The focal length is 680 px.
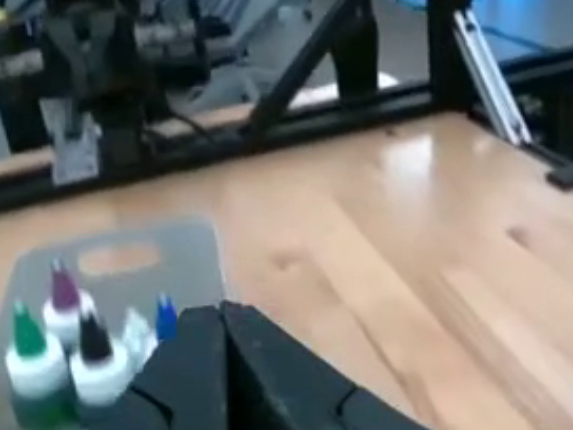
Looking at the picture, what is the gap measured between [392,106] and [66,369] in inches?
22.21

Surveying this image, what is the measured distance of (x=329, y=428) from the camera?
68 mm

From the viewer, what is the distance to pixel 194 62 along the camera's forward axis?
0.549 meters

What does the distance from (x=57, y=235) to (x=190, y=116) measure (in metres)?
0.254

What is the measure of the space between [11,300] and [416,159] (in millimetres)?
425

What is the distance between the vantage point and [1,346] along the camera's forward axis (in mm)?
365

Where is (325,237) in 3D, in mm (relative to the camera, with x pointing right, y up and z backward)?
(29, -18, -582)

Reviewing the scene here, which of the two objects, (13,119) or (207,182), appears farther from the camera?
(13,119)

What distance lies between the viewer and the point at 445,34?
770 millimetres

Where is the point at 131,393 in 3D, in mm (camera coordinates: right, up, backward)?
(-17, -19, -73)

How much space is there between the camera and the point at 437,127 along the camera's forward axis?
764mm

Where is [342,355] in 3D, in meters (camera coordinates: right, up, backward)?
(0.033, -0.089, -0.449)

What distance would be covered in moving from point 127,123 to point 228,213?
0.166 metres

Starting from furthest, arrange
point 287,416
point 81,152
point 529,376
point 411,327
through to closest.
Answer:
point 81,152
point 411,327
point 529,376
point 287,416

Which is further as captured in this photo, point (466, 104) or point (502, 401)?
point (466, 104)

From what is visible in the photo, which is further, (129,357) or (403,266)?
(403,266)

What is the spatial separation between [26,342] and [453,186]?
1.431 ft

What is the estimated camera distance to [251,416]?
8.2 cm

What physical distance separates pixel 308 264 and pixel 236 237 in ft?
0.264

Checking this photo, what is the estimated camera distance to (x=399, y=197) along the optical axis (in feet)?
2.068

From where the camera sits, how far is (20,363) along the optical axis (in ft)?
0.990

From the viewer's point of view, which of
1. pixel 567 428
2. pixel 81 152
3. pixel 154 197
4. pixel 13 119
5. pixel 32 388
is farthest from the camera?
pixel 13 119

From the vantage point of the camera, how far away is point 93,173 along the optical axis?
0.720m
